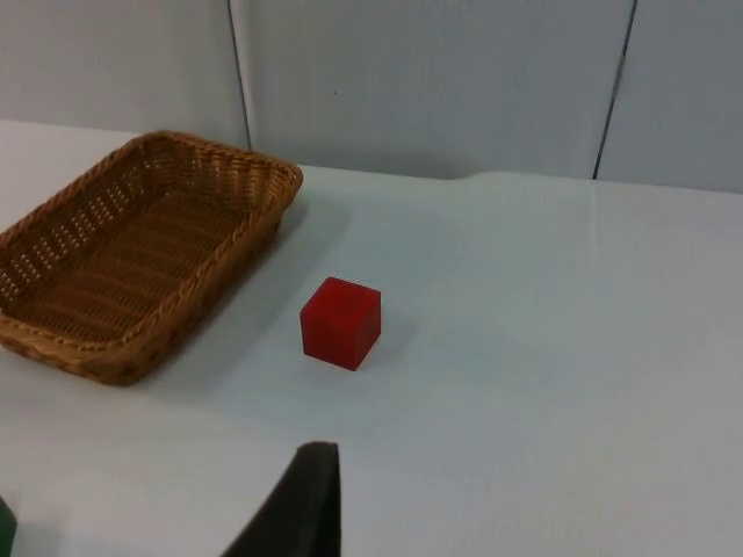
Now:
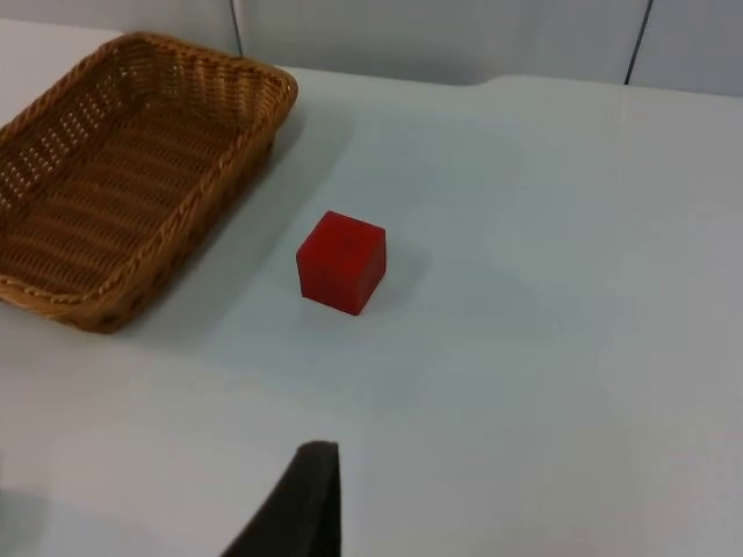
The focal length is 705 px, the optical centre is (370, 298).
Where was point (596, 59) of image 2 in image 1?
[565, 158]
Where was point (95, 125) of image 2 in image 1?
[120, 209]
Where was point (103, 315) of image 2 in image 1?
[125, 363]
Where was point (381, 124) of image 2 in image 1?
[376, 211]
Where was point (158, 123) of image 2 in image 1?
[176, 209]
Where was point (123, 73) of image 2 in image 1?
[147, 166]
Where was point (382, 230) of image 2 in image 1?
[378, 292]
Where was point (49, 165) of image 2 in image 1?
[76, 242]
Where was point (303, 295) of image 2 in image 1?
[305, 352]
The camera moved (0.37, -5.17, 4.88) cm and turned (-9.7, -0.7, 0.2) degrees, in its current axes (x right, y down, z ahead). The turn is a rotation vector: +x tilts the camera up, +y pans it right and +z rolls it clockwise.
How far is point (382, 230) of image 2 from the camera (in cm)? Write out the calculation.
Match in image 1: (378, 292)
Lens distortion: small
Corrected for the turn = (378, 292) rotated by (9.7, 0.7, -0.2) degrees = (387, 171)
Disparity in y = 171 - 230 = -59 px
Pixels from centre = 171 - 298 = -127 px
Depth = (focal length * move down - pixels from centre * move ahead) / disparity = (705 * (-5.17) - (-127) * 4.88) / (-59) = (-3644.85 - (-619.76)) / (-59) = -3025.09 / (-59) = 51.3 cm
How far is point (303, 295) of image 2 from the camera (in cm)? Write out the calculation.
Match in image 1: (305, 352)
Lens distortion: small
Corrected for the turn = (305, 352) rotated by (9.7, 0.7, -0.2) degrees = (314, 233)
Disparity in y = 233 - 295 = -62 px
Pixels from centre = 233 - 298 = -65 px
Depth = (focal length * move down - pixels from centre * move ahead) / disparity = (705 * (-5.17) - (-65) * 4.88) / (-62) = (-3644.85 - (-317.2)) / (-62) = -3327.65 / (-62) = 53.7 cm
